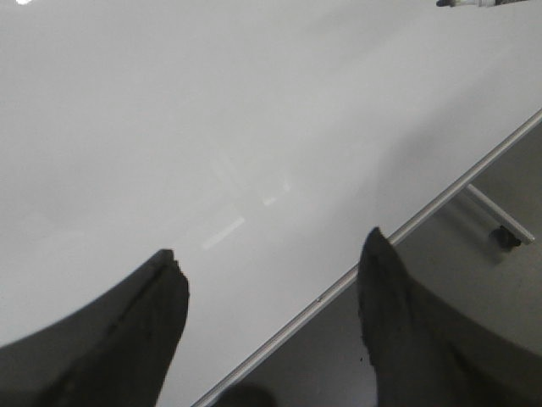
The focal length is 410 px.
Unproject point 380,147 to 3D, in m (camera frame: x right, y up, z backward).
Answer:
(0.112, 0.038, -0.426)

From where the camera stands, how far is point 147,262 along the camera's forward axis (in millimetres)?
107

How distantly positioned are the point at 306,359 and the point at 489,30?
34.12 inches

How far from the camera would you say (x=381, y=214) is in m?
0.460

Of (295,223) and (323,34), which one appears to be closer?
(323,34)

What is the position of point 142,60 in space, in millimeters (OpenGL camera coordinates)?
(-87, 84, -282)

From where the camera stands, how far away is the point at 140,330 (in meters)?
0.089

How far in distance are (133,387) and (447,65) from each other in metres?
0.441

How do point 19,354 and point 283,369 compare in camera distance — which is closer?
point 19,354

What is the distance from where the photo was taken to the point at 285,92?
34.9cm

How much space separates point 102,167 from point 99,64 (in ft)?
0.228

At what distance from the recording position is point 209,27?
0.980 ft

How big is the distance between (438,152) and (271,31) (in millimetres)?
256

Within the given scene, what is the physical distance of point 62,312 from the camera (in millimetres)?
309

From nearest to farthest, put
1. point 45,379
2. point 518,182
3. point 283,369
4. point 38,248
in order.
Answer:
point 45,379, point 38,248, point 283,369, point 518,182

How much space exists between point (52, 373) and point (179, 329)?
0.051 metres

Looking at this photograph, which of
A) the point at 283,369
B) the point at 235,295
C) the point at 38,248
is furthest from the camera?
the point at 283,369

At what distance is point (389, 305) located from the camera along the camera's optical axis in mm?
97

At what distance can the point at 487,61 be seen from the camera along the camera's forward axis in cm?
46.6

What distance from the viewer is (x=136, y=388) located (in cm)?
8.8

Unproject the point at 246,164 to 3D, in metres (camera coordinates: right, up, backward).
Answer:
(-0.022, 0.017, -0.351)

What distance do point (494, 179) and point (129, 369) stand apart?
138.8cm

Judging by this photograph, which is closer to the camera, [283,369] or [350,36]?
[350,36]
